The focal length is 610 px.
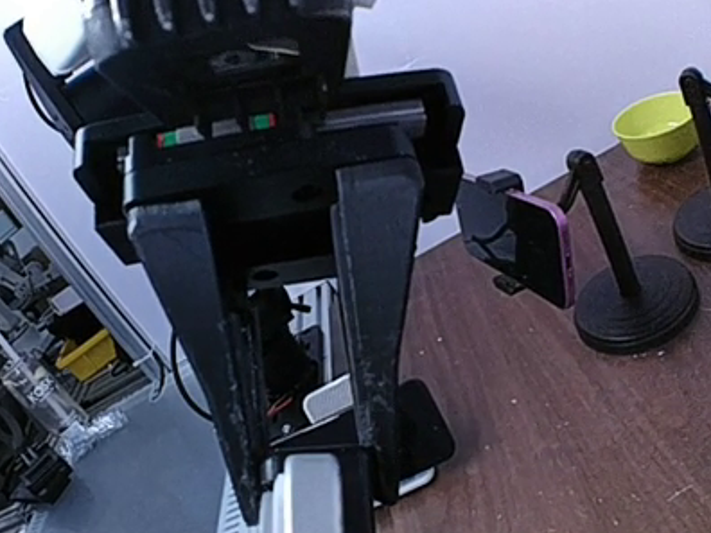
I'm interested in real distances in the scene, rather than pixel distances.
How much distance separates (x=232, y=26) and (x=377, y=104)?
0.087m

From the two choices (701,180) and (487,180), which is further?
(701,180)

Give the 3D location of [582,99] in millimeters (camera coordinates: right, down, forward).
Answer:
(311, -228, 774)

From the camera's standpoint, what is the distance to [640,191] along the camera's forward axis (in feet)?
2.055

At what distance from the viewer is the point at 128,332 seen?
0.861m

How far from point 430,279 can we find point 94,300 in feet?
1.588

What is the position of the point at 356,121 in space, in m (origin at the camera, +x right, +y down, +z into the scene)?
(0.000, -0.036, 0.148)

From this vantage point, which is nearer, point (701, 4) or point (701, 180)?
point (701, 180)

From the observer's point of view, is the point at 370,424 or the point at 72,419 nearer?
the point at 370,424

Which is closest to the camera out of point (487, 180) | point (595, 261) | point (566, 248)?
point (566, 248)

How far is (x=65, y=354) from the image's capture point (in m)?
1.075

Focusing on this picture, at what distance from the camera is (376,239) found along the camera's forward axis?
0.449 ft

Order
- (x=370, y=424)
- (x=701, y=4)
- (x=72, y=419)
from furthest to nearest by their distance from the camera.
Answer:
(x=72, y=419), (x=701, y=4), (x=370, y=424)

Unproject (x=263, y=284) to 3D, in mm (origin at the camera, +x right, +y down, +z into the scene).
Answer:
(-29, 6, 193)

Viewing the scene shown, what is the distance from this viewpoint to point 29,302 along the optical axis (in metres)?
1.259

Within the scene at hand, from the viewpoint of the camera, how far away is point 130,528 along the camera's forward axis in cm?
59.7

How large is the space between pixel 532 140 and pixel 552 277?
1.520ft

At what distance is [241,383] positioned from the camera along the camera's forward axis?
136mm

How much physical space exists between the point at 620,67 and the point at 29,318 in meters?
1.226

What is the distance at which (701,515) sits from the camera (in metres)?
0.305

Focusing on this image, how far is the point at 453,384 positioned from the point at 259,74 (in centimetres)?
48.1

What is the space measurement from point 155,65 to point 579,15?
788mm

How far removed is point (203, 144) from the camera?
140mm
